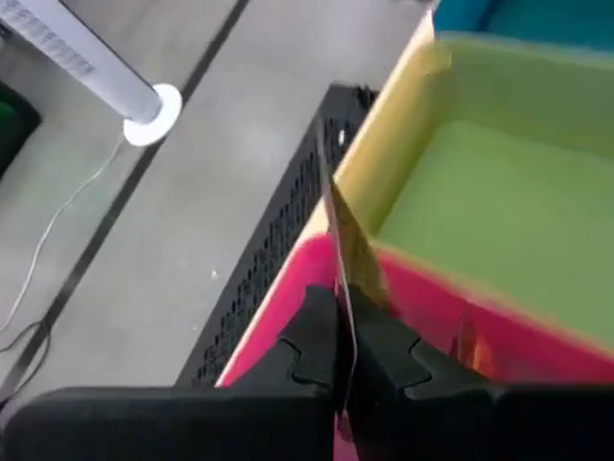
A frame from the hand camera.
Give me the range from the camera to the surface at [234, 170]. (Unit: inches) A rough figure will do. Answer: 58 inches
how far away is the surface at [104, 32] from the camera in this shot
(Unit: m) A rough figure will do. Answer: 2.14 metres
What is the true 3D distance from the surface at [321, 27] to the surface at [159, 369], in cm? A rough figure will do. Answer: 133 centimetres
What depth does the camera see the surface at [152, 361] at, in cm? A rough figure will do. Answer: 130 centimetres
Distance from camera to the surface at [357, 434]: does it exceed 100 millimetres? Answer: no
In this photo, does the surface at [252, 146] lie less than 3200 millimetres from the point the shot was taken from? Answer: yes
